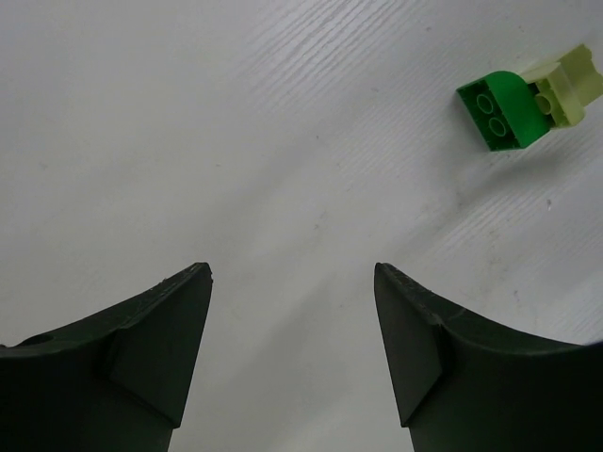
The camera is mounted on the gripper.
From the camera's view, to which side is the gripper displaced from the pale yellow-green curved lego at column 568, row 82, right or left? Left
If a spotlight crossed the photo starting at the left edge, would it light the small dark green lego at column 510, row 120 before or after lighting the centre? After
